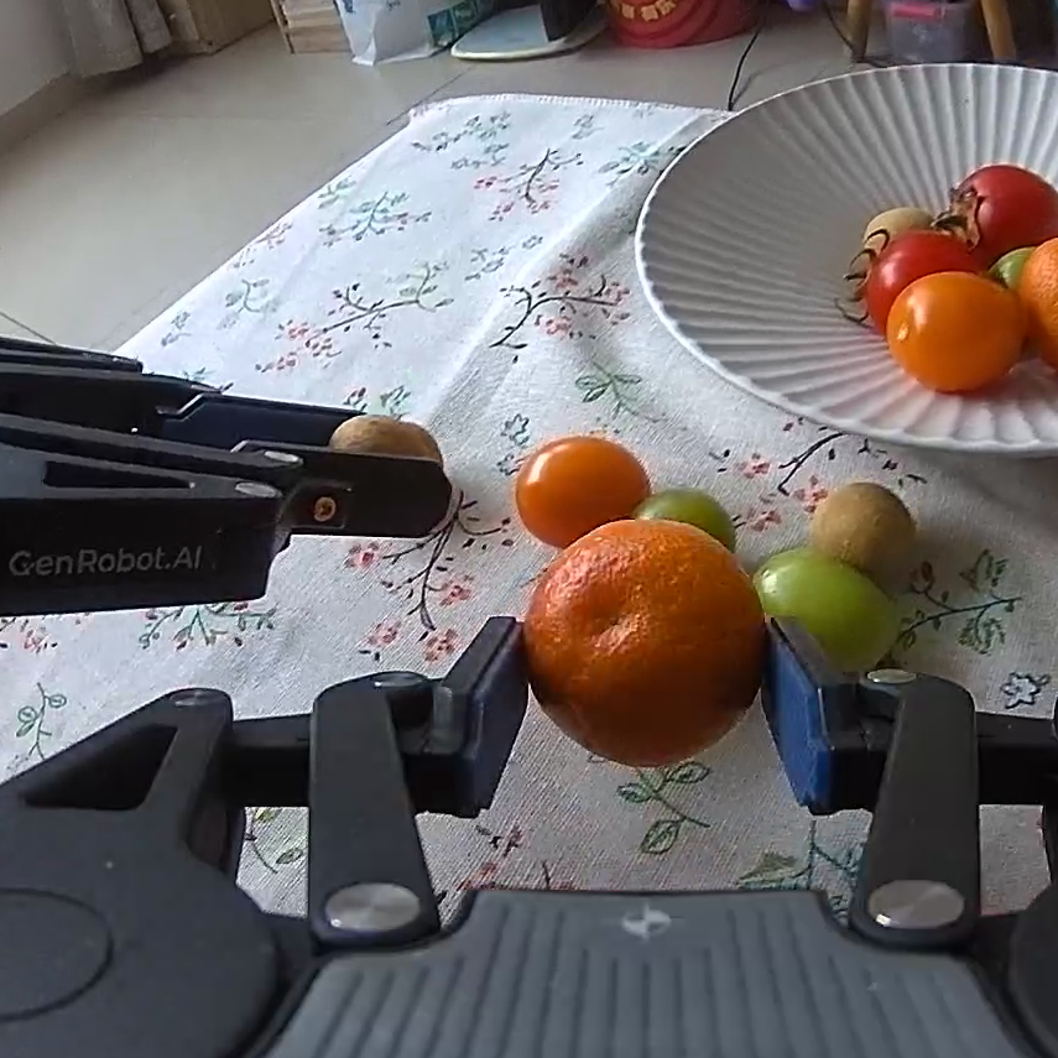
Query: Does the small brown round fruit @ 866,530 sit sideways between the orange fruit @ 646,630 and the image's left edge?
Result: no
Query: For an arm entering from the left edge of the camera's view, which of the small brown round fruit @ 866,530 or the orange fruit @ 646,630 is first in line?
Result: the orange fruit
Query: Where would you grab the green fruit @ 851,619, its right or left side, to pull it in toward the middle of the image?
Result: left
